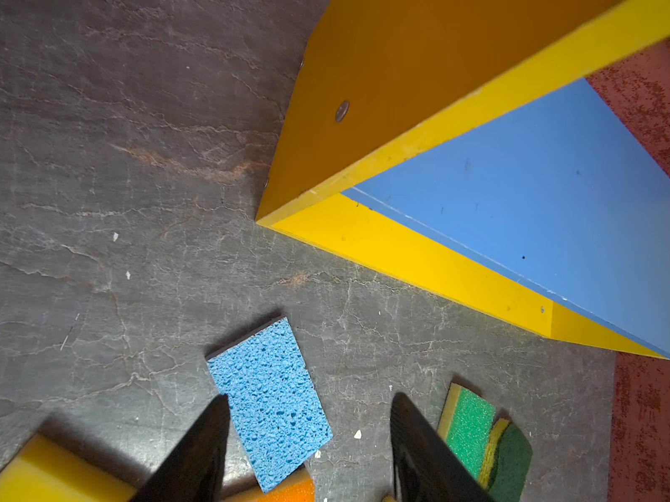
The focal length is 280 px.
<question>Tell me: the spot at <578, 363> or the spot at <139, 446>, which is nearer the camera? Return JSON.</question>
<answer>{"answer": "spot at <139, 446>"}</answer>
<question>How far does the camera sit from the spot at <1, 300>? (Unit: cm) Return JSON.</question>
<answer>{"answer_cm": 16.8}</answer>
<question>Estimate the true distance between the spot at <117, 151> and the spot at <139, 446>. (Unit: cm) Return JSON.</question>
<answer>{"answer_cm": 21.4}</answer>
<question>Depth estimate for the spot at <113, 179>, please. (Unit: cm) Return JSON.</question>
<answer>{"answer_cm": 20.4}</answer>
<question>So how far away from us is the spot at <117, 151> in this picture? (Unit: cm) Return JSON.</question>
<answer>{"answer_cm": 20.7}</answer>
<question>Does the spot at <129, 53> or the spot at <376, 32> sit farther from the camera? Return JSON.</question>
<answer>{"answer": "spot at <129, 53>"}</answer>
<question>Between the spot at <578, 363> and the spot at <113, 179>, what's the distance? (Unit: cm) Return JSON.</question>
<answer>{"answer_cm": 74.4}</answer>
